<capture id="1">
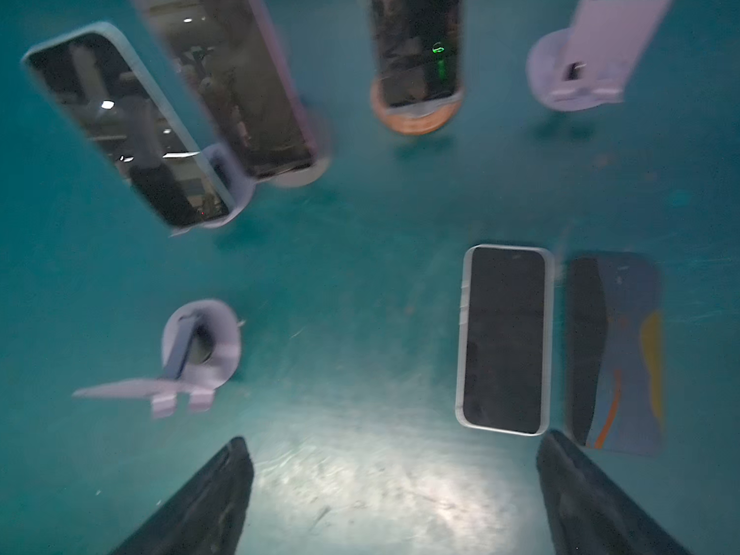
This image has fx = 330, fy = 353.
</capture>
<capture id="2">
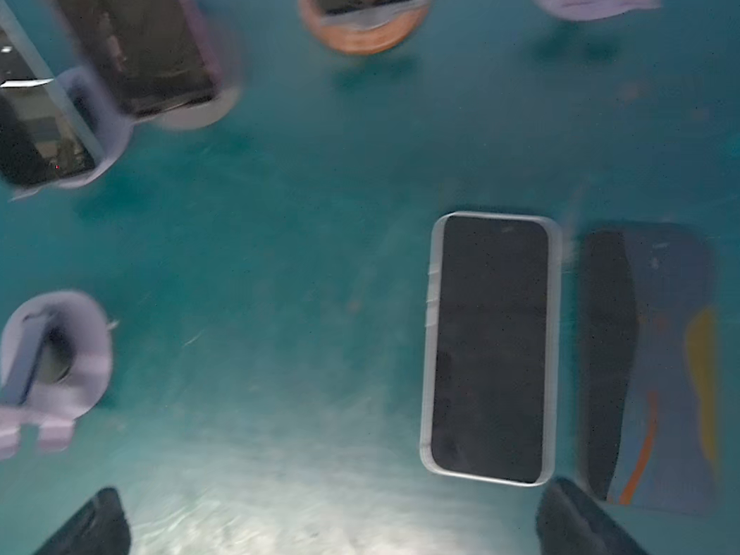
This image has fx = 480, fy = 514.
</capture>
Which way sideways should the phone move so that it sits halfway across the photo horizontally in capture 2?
Left.
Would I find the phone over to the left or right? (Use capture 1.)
Right.
